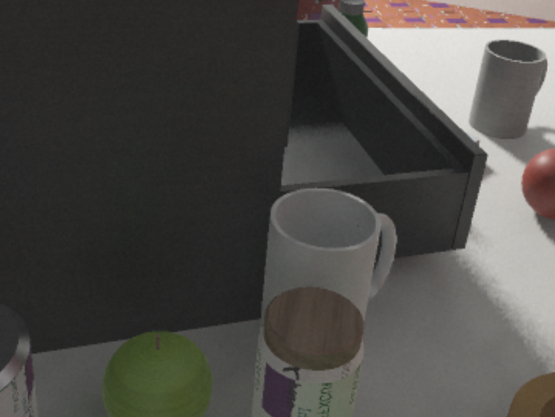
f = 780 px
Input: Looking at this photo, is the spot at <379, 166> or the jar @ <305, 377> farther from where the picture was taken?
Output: The spot at <379, 166> is the farther one.
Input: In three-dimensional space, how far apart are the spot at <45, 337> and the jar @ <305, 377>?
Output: ~20.1 cm
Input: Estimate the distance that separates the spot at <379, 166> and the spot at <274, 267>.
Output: ~27.4 cm
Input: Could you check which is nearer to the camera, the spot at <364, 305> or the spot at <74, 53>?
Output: The spot at <74, 53> is the nearer one.
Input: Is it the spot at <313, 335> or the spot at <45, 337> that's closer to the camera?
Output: The spot at <313, 335>.
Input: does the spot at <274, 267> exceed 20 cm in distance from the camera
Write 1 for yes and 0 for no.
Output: 1
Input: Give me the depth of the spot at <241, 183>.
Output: Looks like 51.0 cm.
